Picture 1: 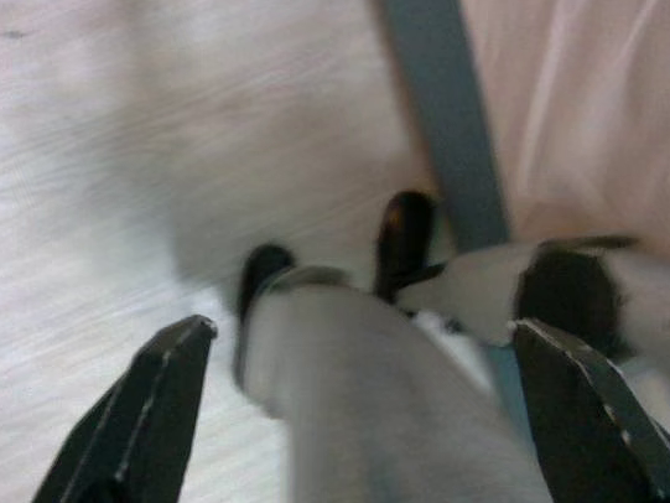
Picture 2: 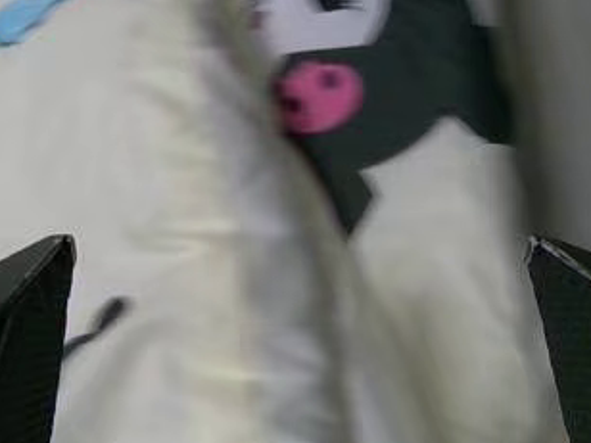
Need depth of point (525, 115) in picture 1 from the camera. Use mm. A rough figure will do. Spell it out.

three hundred ninety millimetres

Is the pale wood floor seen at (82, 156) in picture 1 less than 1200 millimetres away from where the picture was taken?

yep

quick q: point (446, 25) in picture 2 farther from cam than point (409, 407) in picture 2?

yep

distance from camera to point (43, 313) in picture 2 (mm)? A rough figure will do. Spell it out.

ninety-five millimetres

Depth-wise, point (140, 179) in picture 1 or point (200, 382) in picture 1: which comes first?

point (200, 382) in picture 1

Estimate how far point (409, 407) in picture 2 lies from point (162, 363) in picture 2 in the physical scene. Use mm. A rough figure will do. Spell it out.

eighty-six millimetres

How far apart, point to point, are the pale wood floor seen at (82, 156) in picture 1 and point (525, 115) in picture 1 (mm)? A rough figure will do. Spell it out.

four hundred seventy-six millimetres

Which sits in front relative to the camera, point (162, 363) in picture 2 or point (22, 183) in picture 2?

point (162, 363) in picture 2

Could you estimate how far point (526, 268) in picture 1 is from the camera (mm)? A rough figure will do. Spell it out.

three hundred forty-eight millimetres

